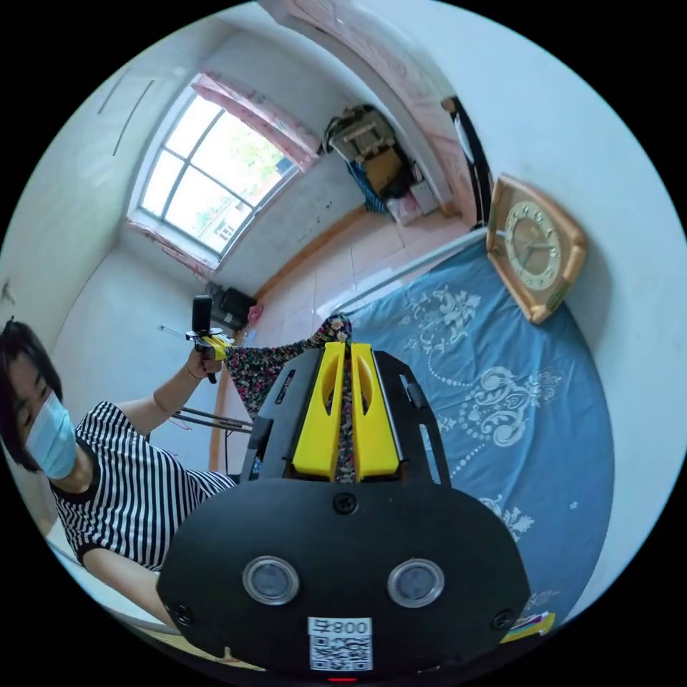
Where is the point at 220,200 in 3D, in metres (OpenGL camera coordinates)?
(-1.629, 1.947, -1.879)

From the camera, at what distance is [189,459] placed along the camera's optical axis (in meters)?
1.98

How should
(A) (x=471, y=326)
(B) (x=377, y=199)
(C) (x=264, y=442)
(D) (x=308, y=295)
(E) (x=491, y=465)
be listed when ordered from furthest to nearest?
1. (D) (x=308, y=295)
2. (B) (x=377, y=199)
3. (A) (x=471, y=326)
4. (E) (x=491, y=465)
5. (C) (x=264, y=442)

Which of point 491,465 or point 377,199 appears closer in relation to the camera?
point 491,465

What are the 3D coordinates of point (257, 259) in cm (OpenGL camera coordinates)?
(-126.7, 130.1, -257.8)

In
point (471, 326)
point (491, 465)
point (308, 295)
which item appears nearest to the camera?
point (491, 465)

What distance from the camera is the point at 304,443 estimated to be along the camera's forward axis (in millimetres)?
65

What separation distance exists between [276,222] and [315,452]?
274.1 cm

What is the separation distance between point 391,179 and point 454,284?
1.35 metres

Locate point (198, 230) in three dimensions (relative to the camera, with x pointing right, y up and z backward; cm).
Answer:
(-215.8, 175.7, -217.7)

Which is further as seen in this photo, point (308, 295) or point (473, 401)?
point (308, 295)

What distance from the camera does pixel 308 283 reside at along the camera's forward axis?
227.2 centimetres

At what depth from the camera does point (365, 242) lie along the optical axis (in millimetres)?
1859

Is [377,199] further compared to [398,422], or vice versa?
[377,199]

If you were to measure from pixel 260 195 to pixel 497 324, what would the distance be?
277.7cm

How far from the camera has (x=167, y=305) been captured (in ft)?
7.94

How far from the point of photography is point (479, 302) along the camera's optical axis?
1.700ft

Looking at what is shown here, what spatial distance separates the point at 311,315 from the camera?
1.99 meters

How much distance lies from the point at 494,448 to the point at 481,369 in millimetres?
207

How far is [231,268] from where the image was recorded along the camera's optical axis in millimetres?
2624

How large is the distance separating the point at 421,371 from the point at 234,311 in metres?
3.34

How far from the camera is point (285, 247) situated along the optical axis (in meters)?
2.46

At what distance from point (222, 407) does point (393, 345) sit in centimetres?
300.9
